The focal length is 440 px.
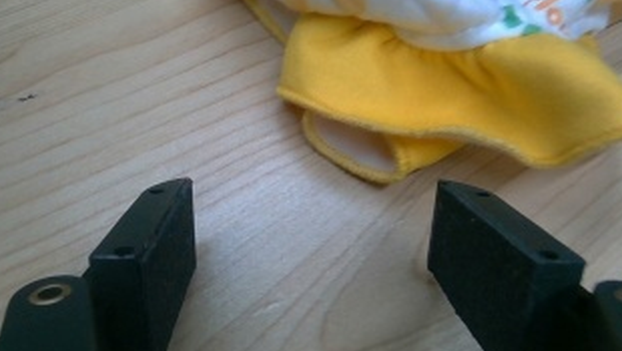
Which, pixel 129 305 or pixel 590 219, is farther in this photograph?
pixel 590 219

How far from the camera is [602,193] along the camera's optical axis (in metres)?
0.129

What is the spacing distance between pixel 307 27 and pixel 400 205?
0.055 meters

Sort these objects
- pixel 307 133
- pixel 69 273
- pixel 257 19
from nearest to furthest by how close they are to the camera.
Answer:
1. pixel 69 273
2. pixel 307 133
3. pixel 257 19

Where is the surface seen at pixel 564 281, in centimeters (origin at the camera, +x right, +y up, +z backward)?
(3.7, -1.6, -6.7)

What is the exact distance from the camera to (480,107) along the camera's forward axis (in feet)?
0.386

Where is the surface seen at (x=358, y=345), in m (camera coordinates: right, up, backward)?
(0.011, -0.040, -0.102)

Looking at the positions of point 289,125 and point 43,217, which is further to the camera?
point 289,125

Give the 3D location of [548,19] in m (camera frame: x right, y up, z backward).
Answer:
(0.066, 0.044, -0.129)

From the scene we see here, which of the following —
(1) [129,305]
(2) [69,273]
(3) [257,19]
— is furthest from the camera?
(3) [257,19]

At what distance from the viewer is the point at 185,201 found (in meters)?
0.086

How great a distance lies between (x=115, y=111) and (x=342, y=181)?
0.230 ft

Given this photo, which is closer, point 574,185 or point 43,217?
point 43,217

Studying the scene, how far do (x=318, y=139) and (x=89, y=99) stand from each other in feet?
0.231

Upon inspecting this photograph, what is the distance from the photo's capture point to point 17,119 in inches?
4.72

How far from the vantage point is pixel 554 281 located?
66 millimetres

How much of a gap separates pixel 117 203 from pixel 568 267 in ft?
0.326

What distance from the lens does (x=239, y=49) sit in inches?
5.61

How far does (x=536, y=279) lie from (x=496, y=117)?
0.059 m

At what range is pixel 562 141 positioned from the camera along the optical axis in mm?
104

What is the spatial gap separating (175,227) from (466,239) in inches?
2.13

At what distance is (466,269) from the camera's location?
83 millimetres

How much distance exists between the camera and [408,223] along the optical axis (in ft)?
0.386
